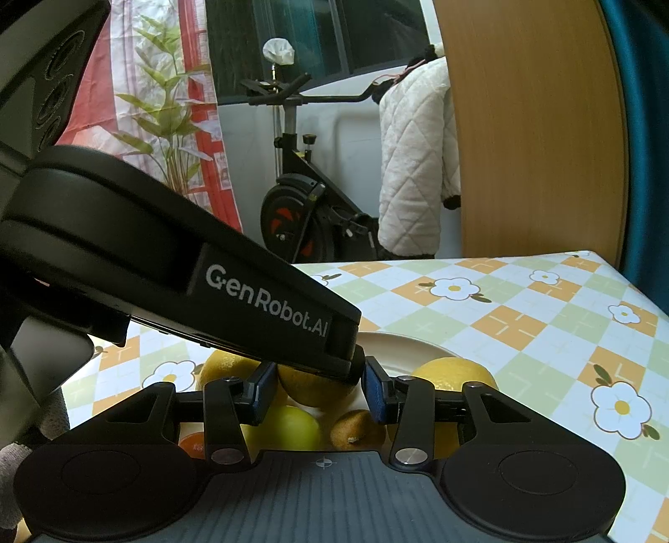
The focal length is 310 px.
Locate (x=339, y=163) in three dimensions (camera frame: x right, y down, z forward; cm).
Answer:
(7.4, -61.4, 139.6)

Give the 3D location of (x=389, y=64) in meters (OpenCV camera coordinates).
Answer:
(0.278, -0.960, 1.034)

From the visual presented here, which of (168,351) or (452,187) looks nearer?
(168,351)

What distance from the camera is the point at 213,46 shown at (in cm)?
124.8

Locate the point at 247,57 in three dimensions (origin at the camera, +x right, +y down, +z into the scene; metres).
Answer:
(-0.440, -1.363, 1.389)

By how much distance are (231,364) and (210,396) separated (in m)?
0.060

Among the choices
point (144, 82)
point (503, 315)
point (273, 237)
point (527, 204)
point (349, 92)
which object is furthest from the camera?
point (273, 237)

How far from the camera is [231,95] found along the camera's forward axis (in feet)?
4.567

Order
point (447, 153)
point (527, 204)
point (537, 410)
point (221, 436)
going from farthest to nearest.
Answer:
point (447, 153) → point (527, 204) → point (537, 410) → point (221, 436)

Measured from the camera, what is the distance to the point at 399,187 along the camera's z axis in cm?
69.9

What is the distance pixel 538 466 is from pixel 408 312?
0.249 m

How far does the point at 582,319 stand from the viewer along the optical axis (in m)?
0.218

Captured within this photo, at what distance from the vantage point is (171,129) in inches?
34.54

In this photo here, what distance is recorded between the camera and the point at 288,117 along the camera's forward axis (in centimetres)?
111.0

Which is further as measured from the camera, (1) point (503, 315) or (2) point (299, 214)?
(2) point (299, 214)

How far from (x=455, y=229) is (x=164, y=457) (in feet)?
3.308

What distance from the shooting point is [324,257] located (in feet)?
4.217

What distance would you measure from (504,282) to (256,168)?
1485 millimetres

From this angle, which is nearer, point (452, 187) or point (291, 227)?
point (452, 187)

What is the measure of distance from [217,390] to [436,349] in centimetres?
14.3

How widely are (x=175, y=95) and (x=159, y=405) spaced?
1.156 m

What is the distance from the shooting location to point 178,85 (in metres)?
0.833

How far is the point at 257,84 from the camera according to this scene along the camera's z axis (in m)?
1.074
